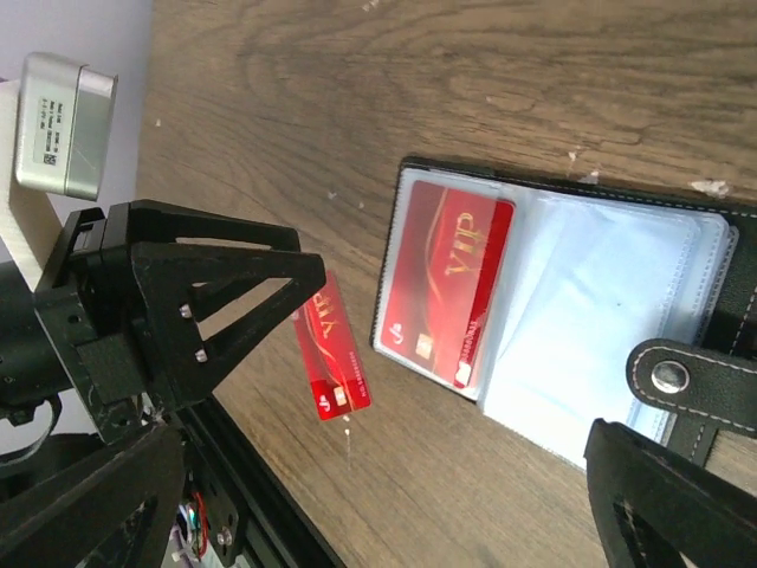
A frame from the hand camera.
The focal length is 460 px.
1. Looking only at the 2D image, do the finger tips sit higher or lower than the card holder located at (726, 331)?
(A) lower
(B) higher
A
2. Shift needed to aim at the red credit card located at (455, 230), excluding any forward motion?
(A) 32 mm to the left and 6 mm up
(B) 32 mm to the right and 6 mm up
B
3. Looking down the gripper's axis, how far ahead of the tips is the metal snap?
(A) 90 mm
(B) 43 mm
B
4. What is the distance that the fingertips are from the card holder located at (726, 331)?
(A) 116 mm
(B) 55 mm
A
